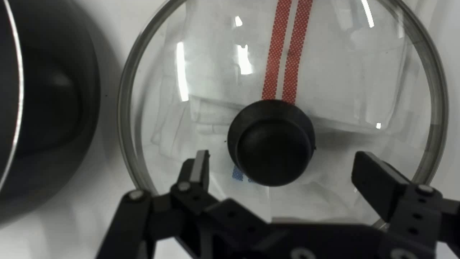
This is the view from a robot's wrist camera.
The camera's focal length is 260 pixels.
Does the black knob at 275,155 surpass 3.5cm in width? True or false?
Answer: True.
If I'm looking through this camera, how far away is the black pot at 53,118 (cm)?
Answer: Around 16.9cm.
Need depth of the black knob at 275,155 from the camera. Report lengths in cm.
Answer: Roughly 18.4cm.
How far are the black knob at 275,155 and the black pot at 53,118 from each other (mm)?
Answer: My estimate is 147mm.
